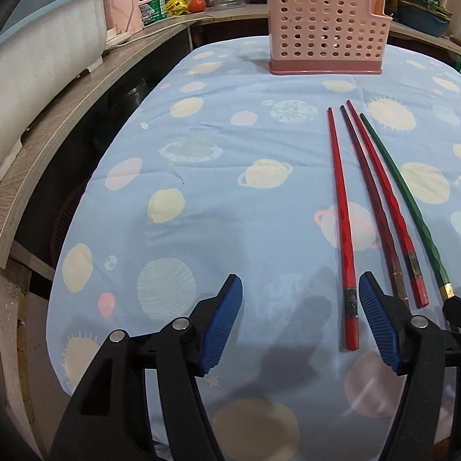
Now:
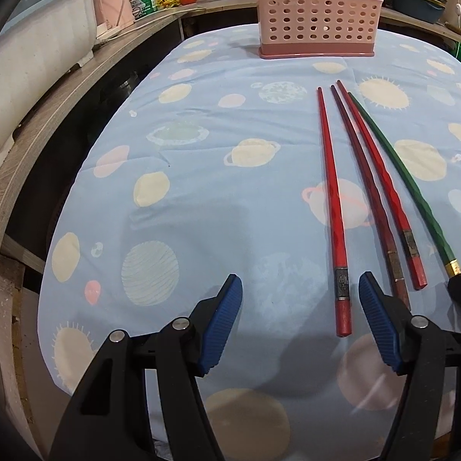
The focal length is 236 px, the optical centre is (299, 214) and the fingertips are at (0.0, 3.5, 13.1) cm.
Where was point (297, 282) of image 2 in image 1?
[309, 301]
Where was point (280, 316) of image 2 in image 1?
[293, 332]
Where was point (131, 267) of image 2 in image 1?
[147, 282]
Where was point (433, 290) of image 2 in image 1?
[433, 310]
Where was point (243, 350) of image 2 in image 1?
[257, 363]
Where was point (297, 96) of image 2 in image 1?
[308, 117]
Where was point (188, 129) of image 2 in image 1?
[202, 146]
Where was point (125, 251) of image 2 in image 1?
[140, 266]
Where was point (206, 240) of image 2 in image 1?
[222, 259]
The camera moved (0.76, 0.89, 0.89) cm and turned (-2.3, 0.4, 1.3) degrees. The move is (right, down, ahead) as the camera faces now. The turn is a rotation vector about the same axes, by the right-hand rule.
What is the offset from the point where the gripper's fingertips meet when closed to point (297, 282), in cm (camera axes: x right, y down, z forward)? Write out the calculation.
In image 1: (309, 301)
Lens distortion: small
Corrected for the turn = (309, 301) rotated by (2.3, -0.4, -1.3) degrees = (309, 290)
Parallax in x = 309 − 297 = 12 px
Pixels from centre = 309 − 299 = 10 px
Depth = (focal length × move right − pixels from centre × move ahead) / parallax = (236 × 0.76 − 10 × 0.89) / 12 = (179.36 − 8.9) / 12 = 170.46 / 12 = 14.2 cm
Right of the camera = (x − centre x) × depth / focal length = (297 − 299) × 14.2 / 236 = -0.1 cm
Down from the camera = (y − centre y) × depth / focal length = (282 − 214) × 14.2 / 236 = 4.1 cm
Offset = (right, down, depth) − fingertips = (-0.1, 4.1, 14.2) − (0.0, 3.5, 13.1) = (-0.1, 0.6, 1.1) cm
Is that point where the fingertips would close? maybe
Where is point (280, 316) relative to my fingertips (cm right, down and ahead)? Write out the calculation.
In image 1: (293, 332)
Lens distortion: large, but it has little effect on this depth
Corrected for the turn = (293, 332) rotated by (2.3, -0.4, -1.3) degrees = (294, 321)
Parallax in x = 294 − 280 = 14 px
Pixels from centre = 294 − 299 = -5 px
Depth = (focal length × move right − pixels from centre × move ahead) / parallax = (236 × 0.76 − (-5) × 0.89) / 14 = (179.36 − (-4.45)) / 14 = 183.81 / 14 = 13.1 cm
Right of the camera ≈ -1.1 cm
Down from the camera ≈ 6.1 cm
Offset = (right, down, depth) − fingertips = (-1.1, 6.1, 13.1) − (0.0, 3.5, 13.1) = (-1.1, 2.6, 0.0) cm
Is that point where the fingertips would close? no
